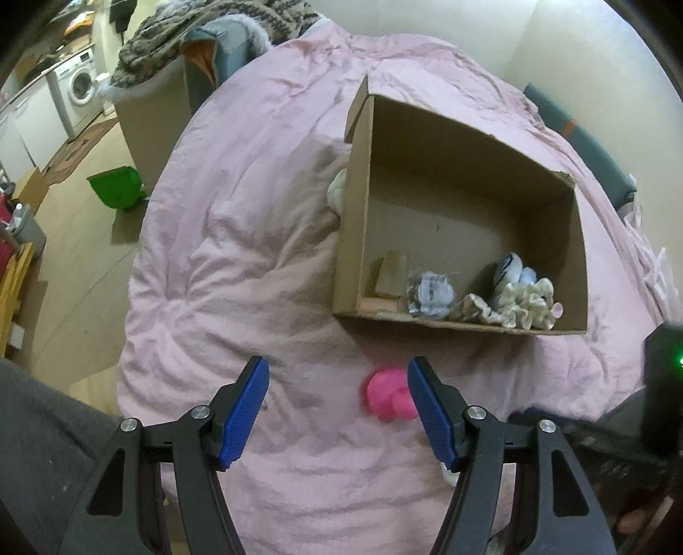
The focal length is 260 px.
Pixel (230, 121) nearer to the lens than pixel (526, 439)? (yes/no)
no
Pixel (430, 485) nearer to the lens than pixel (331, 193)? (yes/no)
yes
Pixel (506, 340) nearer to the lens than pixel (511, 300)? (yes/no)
no
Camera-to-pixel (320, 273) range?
about 25.8 cm
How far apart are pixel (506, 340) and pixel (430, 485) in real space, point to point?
about 18.6 cm
